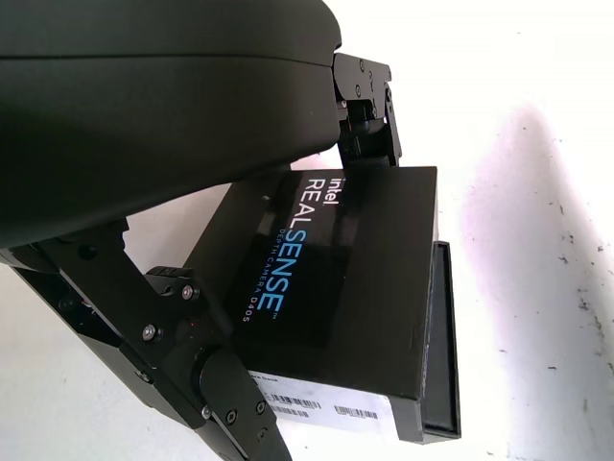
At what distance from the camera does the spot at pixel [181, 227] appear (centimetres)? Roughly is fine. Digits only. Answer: 22
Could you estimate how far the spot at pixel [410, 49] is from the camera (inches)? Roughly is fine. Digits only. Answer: 14
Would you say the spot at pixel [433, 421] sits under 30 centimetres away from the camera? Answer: yes
